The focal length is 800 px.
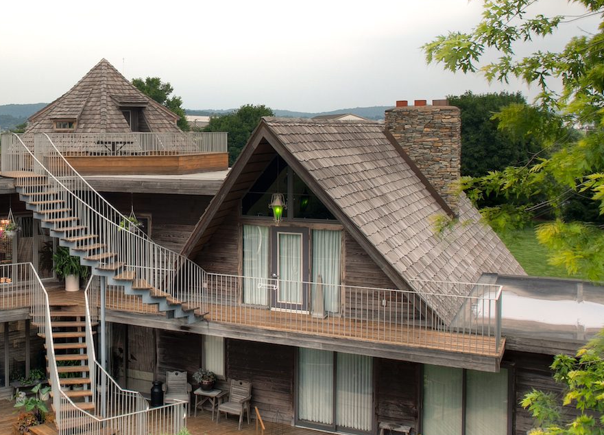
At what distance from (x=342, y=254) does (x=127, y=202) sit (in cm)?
671

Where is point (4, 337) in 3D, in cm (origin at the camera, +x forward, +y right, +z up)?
(1958, -730, -293)

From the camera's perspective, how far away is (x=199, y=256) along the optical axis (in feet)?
58.2

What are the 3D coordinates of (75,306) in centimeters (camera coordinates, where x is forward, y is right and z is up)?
(1880, -533, -209)

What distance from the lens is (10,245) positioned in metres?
20.3

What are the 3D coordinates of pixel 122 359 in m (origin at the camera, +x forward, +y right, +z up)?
(19.93, -4.48, -3.55)

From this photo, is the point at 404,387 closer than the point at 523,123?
No

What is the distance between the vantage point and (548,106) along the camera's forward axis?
11.6 m

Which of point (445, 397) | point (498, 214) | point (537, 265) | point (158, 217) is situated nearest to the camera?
point (498, 214)

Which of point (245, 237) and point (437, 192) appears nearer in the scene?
point (245, 237)

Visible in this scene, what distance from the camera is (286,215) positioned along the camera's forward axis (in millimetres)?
16796

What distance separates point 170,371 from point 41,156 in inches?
236

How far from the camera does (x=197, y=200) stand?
1948 centimetres

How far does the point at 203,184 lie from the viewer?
61.0ft

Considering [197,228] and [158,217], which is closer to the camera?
[197,228]

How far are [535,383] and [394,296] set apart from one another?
3101 mm

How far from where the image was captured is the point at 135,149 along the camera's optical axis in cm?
2316

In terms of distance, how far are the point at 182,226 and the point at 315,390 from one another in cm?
543

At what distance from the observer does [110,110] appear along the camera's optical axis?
2678 cm

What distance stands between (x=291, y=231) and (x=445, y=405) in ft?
15.4

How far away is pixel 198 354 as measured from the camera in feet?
60.7

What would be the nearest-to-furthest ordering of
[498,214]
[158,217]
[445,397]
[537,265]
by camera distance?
[498,214]
[445,397]
[158,217]
[537,265]

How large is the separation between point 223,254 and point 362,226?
12.3ft
